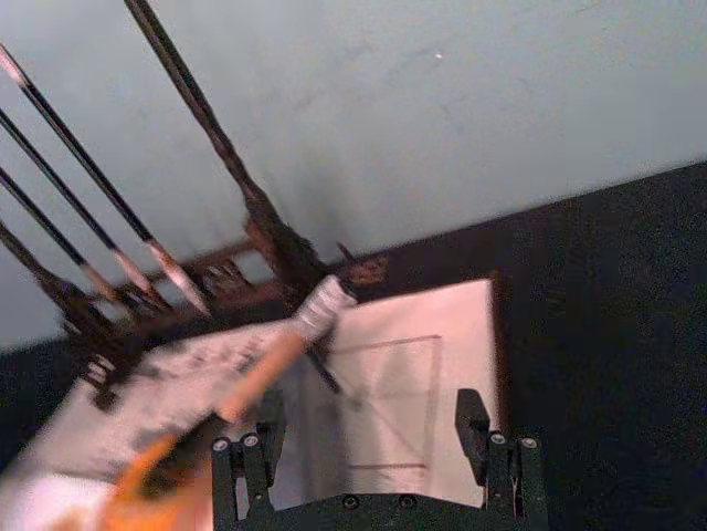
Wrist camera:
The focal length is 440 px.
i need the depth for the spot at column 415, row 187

~16.1 in.

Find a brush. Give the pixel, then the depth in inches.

column 276, row 360, 8.3 in

